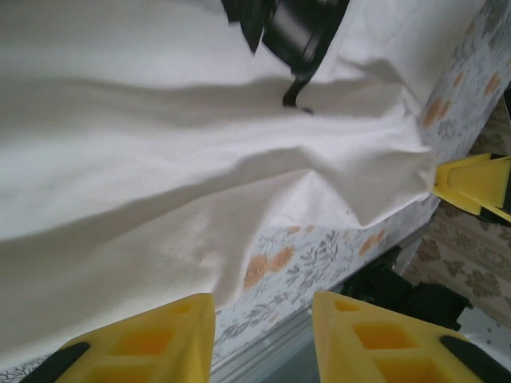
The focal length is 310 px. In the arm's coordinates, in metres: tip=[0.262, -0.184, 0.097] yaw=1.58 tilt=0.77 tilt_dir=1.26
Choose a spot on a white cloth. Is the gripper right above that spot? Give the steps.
White cloth: at (153, 149)
Where the gripper would land: (137, 184)
Error right in the image ≈ 0.012 m
Error up in the image ≈ 0.014 m
Image right, in the arm's axes = (cos(yaw), sin(yaw)) = (cos(1.58), sin(1.58)) = (-0.009, 1.000)
Image up, in the arm's axes = (-sin(yaw), cos(yaw)) = (-1.000, -0.009)
Move = error right × image right + error up × image up = 0.012 × (-0.009, 1.000) + 0.014 × (-1.000, -0.009) = (-0.014, 0.012) m
Target = tip + move = (0.262, -0.184) + (-0.014, 0.012) = (0.248, -0.172) m
Distance to move = √((-0.014)² + 0.012²) = 0.018 m
Lined up (within 0.02 m)? 0.018 < 0.02, so yes
